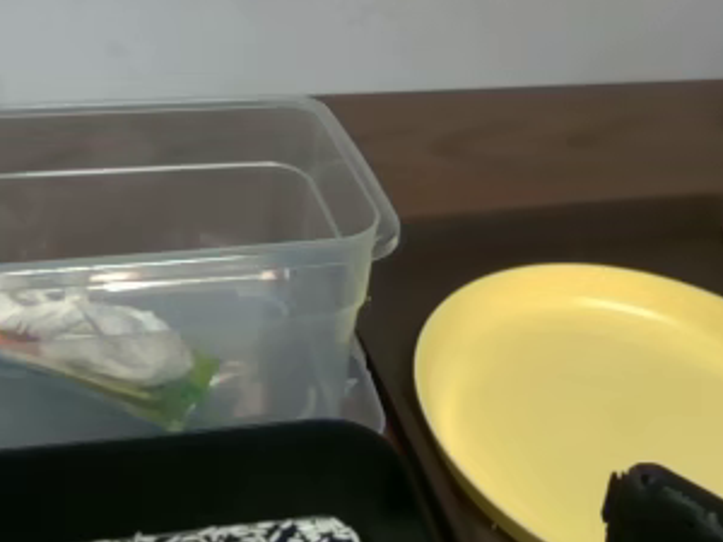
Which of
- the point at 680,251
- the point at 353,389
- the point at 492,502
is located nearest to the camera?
the point at 492,502

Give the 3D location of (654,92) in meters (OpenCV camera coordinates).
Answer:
(0.245, -0.152, 0.689)

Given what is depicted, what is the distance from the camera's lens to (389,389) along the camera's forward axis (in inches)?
13.17

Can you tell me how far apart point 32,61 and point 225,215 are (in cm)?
26.4

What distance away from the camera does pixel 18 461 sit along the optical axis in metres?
0.246

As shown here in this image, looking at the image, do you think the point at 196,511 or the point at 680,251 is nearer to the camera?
the point at 196,511

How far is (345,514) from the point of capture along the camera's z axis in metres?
0.286

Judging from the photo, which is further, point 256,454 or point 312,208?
point 312,208

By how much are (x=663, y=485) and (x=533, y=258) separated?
0.366 m

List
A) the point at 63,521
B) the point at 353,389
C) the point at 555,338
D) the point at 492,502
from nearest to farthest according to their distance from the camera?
the point at 63,521 < the point at 492,502 < the point at 353,389 < the point at 555,338

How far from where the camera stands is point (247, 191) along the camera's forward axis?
1.223ft

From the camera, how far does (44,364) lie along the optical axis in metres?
0.251

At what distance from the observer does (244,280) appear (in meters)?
0.253

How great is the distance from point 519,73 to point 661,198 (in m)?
0.211

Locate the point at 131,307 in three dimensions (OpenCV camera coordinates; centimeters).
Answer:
(-7.4, 1.2, 24.6)

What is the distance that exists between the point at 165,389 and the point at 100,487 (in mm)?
39

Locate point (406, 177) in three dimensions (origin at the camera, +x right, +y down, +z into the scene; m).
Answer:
(0.028, -0.062, 0.519)

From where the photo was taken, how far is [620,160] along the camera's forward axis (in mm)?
571

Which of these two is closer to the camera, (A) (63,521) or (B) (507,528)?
(A) (63,521)

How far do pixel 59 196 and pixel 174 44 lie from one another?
0.834ft

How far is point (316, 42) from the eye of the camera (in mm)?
594

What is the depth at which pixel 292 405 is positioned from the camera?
30.6 centimetres

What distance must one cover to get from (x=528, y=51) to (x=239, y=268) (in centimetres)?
47.7
